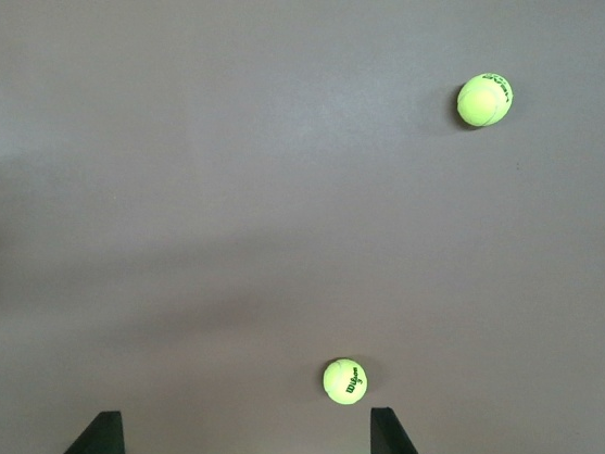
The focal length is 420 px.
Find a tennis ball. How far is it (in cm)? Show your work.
Location: (486, 97)
Edges: (467, 82), (502, 117)
Size in the image = sqrt((502 - 467)^2 + (117 - 82)^2) = 49 px
True size ≈ 6.6 cm
Distance = focal length * true size / size in the image = 420 * 6.6 / 49 = 56.6 cm
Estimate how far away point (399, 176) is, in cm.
62.6
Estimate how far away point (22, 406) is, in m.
0.733
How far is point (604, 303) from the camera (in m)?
0.660
